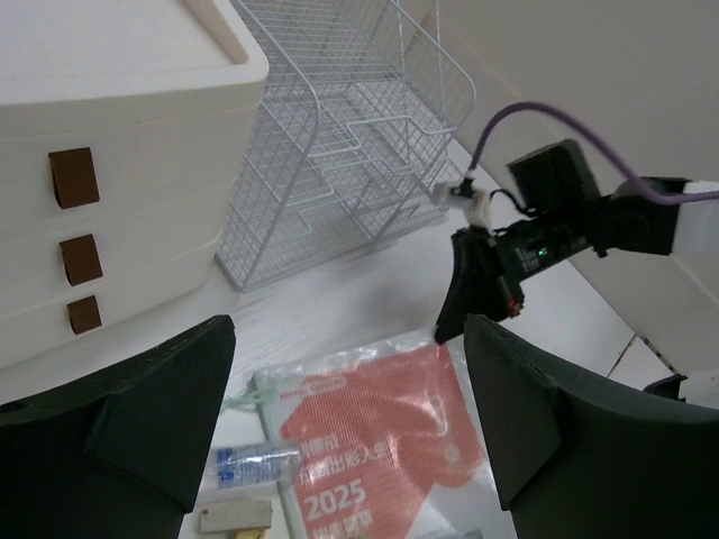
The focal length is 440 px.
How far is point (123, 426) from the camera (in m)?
0.082
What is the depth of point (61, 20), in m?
0.251
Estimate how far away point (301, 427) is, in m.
0.431
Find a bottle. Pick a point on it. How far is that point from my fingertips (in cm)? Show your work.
Where the fingertips would meet: pixel (345, 323), depth ≈ 14.9 cm
Bottle: pixel (271, 460), depth ≈ 40.0 cm
Forward = object depth - fingertip depth = 40.0 - 14.9 = 25.1 cm
Right of the fingertips ≈ -7.8 cm
Down from the fingertips ≈ 15.3 cm
Straight-line distance = sqrt(forward^2 + right^2 + down^2) = sqrt(25.1^2 + (-7.8)^2 + 15.3^2) = 30.4 cm
